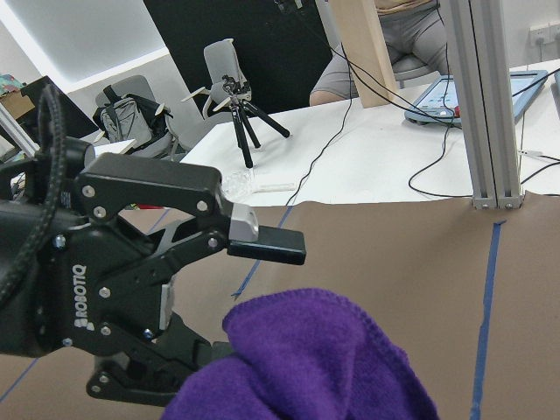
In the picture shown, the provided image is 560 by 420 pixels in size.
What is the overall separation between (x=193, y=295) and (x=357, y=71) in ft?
2.820

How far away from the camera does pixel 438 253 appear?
2.007 ft

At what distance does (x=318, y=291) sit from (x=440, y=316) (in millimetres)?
384

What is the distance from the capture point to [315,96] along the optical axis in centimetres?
153.1

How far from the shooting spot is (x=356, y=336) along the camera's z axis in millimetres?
200

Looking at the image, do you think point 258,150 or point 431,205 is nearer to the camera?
point 431,205

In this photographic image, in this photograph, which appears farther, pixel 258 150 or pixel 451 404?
pixel 258 150

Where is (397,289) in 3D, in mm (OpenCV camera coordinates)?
(171, 118, 592)

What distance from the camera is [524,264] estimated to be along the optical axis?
1.767ft

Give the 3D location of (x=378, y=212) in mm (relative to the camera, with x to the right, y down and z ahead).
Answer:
(178, 6, 741)

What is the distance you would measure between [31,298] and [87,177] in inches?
2.81

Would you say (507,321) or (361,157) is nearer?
(507,321)

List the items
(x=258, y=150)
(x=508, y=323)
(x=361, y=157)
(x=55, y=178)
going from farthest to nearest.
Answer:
(x=258, y=150)
(x=361, y=157)
(x=508, y=323)
(x=55, y=178)

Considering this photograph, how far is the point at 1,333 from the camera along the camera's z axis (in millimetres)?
211

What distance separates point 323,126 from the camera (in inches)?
52.91

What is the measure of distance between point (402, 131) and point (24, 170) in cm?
102.6

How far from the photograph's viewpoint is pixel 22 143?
116.4 cm

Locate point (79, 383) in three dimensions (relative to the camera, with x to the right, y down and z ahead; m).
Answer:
(-0.358, 0.311, 0.716)

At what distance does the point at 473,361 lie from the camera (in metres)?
0.470

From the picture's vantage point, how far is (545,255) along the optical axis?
536mm

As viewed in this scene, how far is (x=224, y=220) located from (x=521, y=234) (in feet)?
1.709

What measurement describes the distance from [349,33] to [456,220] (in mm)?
759

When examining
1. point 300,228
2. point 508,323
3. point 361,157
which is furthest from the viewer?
point 361,157
